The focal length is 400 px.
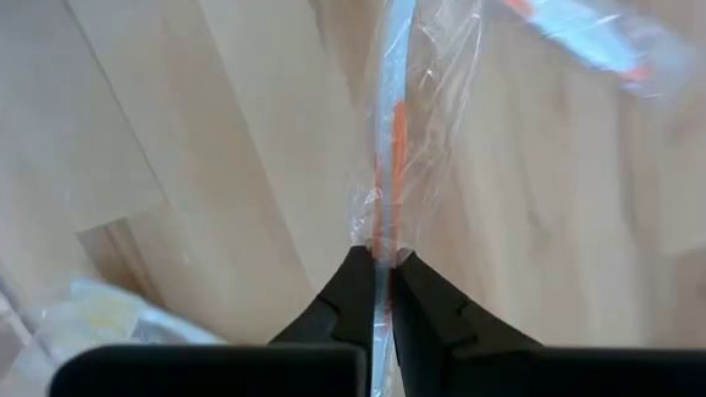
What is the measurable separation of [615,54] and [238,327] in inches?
8.11

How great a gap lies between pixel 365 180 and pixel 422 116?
0.116 feet

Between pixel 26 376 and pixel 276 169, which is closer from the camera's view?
pixel 276 169

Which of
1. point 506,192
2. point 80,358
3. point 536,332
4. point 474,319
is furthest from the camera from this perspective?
point 536,332

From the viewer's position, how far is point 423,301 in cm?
7.4

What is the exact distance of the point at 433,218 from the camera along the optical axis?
0.598 feet

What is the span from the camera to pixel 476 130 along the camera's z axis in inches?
6.68

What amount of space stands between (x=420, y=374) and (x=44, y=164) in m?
0.167

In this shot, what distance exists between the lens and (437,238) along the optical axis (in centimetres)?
18.6

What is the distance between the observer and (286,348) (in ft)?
0.116

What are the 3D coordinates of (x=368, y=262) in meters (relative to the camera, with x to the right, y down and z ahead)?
(0.004, 0.015, 0.093)

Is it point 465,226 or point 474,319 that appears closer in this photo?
point 474,319

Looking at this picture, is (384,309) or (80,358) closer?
(80,358)

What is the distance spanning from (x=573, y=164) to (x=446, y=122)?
64mm

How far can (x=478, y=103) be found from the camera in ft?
0.544

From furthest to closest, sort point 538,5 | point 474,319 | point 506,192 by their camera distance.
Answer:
1. point 506,192
2. point 538,5
3. point 474,319

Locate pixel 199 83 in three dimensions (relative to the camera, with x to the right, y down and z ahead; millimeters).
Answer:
(-59, -45, 152)

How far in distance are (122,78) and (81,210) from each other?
6.0 centimetres

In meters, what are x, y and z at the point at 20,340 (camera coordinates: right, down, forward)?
(-0.156, 0.066, 0.181)

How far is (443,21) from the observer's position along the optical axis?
0.152 metres

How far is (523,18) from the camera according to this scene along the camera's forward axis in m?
0.156

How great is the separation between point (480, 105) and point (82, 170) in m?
0.166

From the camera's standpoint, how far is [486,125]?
170 millimetres
